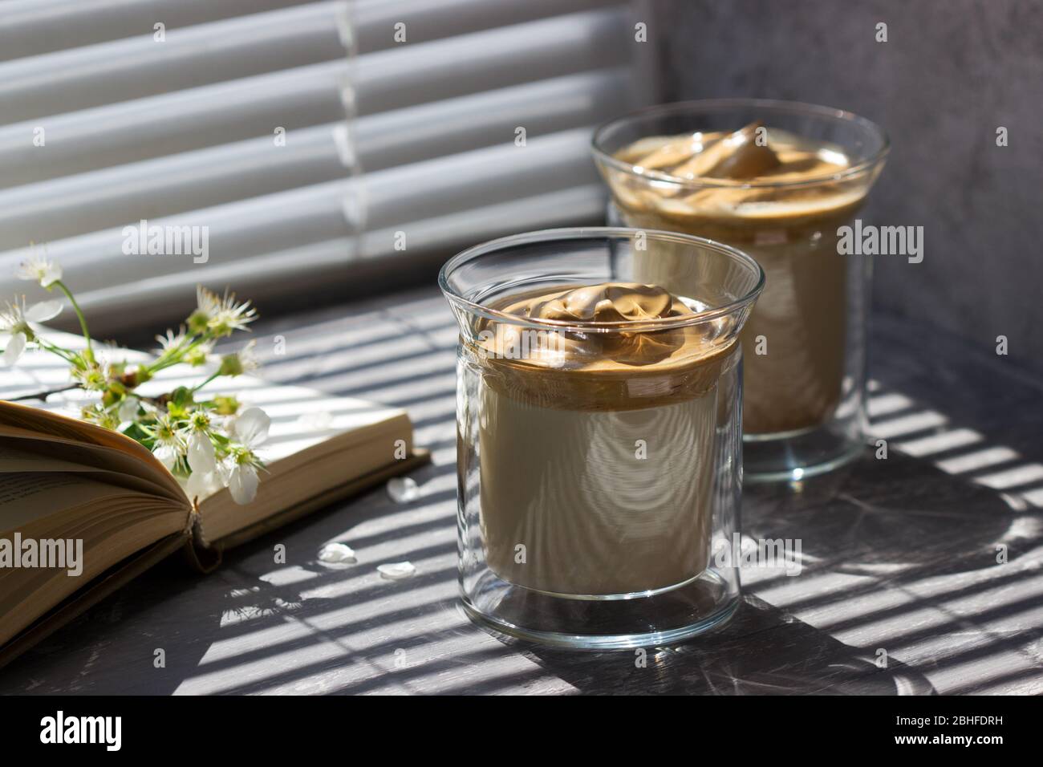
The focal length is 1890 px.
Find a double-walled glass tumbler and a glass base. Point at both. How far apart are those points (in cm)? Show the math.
Double-walled glass tumbler: at (598, 432), depth ≈ 49.7 cm
Glass base: at (605, 614), depth ≈ 51.7 cm
Gap across the image ≈ 5.0 cm
Depth gap = 51.7 - 49.7 = 2.0 cm
Distance = sqrt(gap across the image^2 + depth gap^2) = sqrt(5.0^2 + 2.0^2) = 5.4 cm
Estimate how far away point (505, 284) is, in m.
0.548
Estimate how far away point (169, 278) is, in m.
0.757
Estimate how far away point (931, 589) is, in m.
0.547
